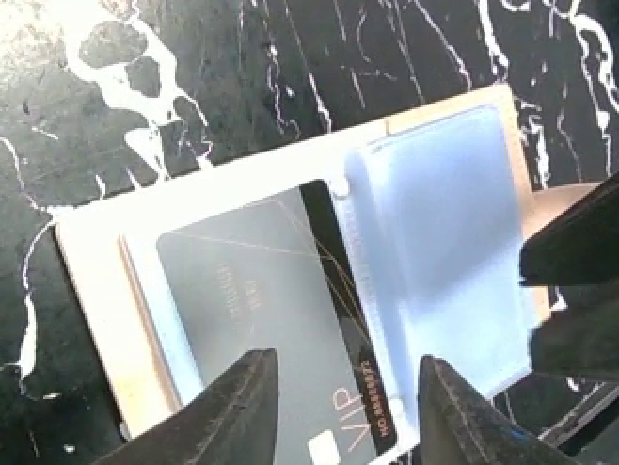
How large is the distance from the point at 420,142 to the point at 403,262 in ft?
0.123

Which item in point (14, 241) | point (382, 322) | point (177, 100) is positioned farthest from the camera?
point (382, 322)

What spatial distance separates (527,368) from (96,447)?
0.151 meters

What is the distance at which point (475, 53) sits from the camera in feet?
0.829

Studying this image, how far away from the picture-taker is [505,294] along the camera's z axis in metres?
0.250

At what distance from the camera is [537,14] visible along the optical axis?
269mm

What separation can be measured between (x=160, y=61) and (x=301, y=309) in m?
0.076

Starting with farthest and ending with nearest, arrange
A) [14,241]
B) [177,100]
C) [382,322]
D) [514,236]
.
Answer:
1. [514,236]
2. [382,322]
3. [177,100]
4. [14,241]

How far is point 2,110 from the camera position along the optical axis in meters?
0.173

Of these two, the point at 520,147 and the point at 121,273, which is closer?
the point at 121,273

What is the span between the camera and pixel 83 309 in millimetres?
183

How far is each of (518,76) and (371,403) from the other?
0.424 ft

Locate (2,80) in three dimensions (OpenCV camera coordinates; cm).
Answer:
(-6.9, -3.4, 17.3)

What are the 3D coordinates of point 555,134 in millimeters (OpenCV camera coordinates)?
(93, -37, 276)

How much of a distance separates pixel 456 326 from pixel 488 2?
0.112 metres

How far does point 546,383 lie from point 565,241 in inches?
4.30

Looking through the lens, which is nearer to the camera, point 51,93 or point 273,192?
point 51,93

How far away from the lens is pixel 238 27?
8.07 inches

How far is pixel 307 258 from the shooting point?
208 millimetres

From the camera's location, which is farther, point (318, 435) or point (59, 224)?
point (318, 435)

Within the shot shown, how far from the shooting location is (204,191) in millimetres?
196

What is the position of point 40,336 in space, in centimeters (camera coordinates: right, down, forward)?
(-6.4, 2.5, 17.8)

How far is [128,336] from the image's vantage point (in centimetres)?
18.7
